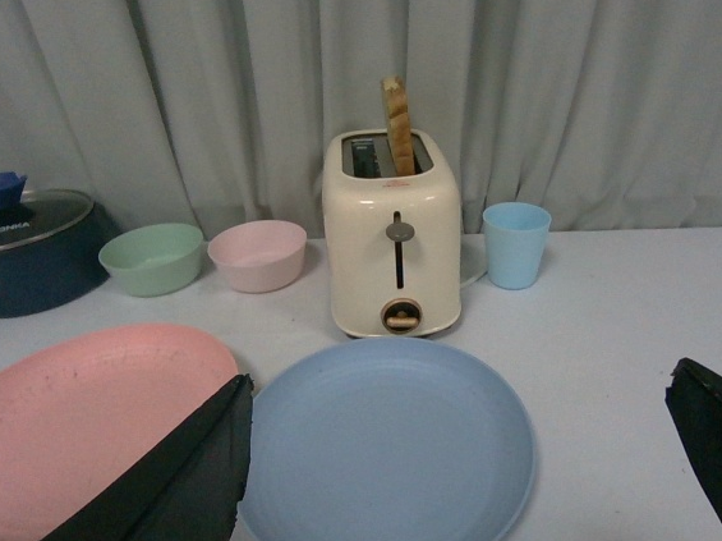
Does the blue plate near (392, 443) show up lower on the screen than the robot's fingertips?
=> yes
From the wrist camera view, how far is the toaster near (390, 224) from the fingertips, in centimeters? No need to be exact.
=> 35
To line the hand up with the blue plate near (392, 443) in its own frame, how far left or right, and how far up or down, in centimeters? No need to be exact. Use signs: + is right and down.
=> [-1, 25]
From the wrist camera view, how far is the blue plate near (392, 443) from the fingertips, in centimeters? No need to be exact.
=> 32
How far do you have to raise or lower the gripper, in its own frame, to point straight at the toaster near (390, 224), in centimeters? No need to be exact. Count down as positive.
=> 12
